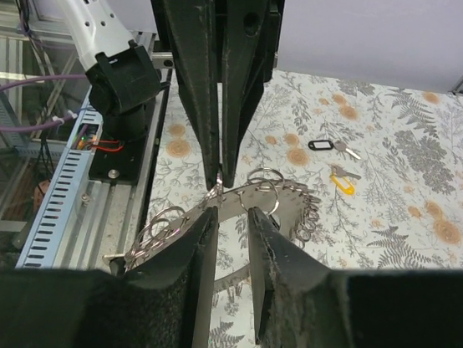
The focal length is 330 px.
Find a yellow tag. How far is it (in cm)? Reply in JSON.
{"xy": [346, 187], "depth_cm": 53.6}
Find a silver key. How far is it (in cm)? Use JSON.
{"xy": [341, 145], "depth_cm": 59.4}
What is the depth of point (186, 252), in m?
0.09
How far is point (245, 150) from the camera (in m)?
0.55
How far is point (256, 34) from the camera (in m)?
0.15
